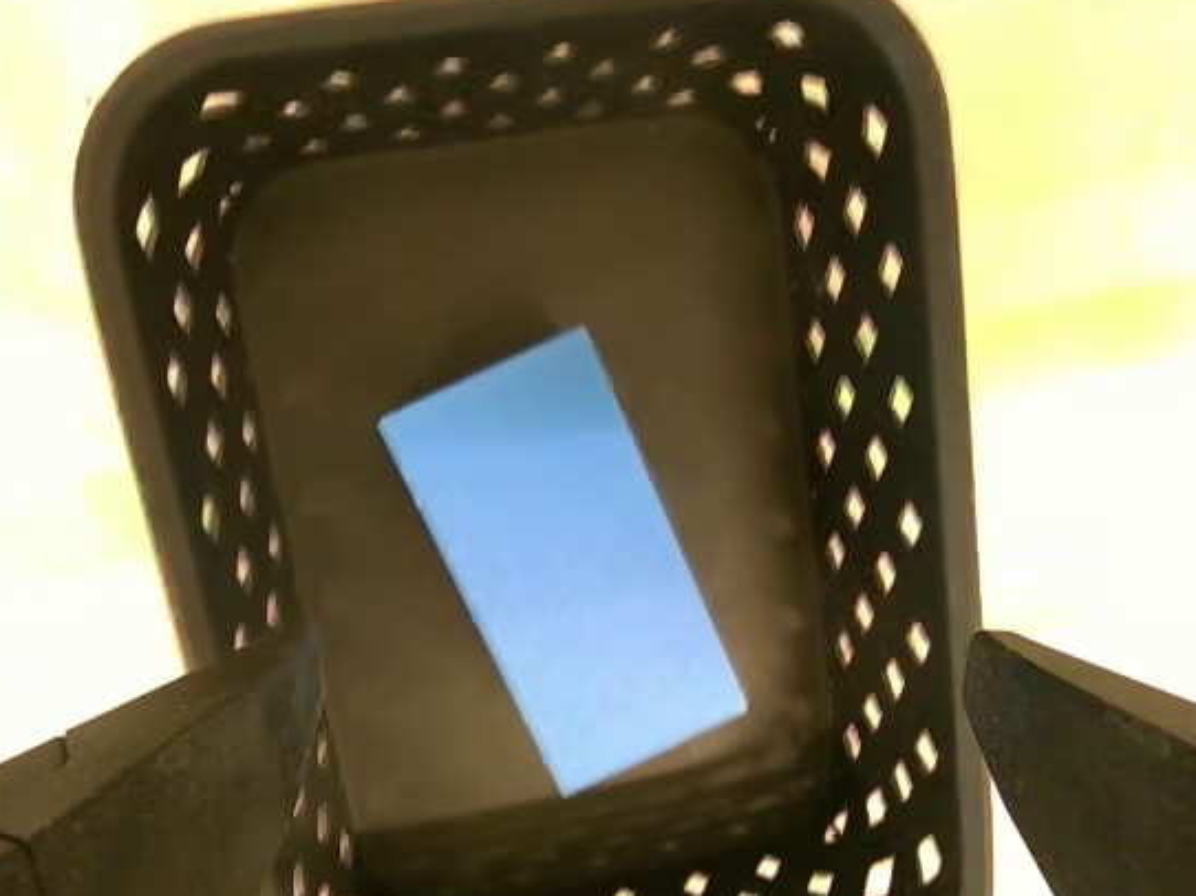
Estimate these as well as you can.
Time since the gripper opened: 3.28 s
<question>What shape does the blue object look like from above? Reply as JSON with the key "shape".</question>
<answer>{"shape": "rectangle"}</answer>
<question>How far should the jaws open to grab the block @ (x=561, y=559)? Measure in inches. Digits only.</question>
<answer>1.5</answer>
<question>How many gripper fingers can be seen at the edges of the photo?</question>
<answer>Two fingers</answer>
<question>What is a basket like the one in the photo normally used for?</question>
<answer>It is normally used for holding and storing small items.</answer>
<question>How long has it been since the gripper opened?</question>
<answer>3.28 s</answer>
